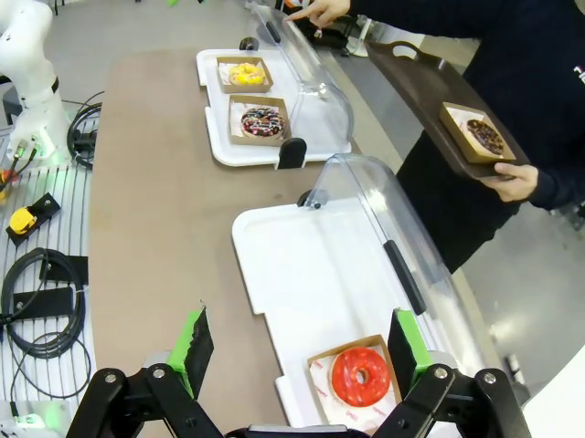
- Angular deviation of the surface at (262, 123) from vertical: 88 deg
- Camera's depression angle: 54 deg
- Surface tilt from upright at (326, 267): 89 deg
